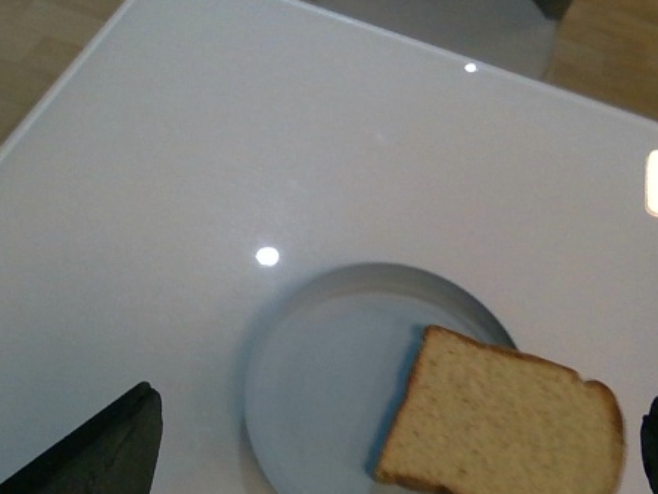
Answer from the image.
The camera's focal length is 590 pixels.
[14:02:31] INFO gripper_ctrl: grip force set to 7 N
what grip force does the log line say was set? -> 7 N
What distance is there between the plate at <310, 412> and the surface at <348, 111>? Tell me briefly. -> About 30.8 centimetres.
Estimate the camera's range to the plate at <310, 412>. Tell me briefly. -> Roughly 39.3 centimetres.
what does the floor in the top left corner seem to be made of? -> it looks like wood or a wood-look laminate.
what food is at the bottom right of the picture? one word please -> bread
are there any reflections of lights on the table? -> yes, a few bright spots
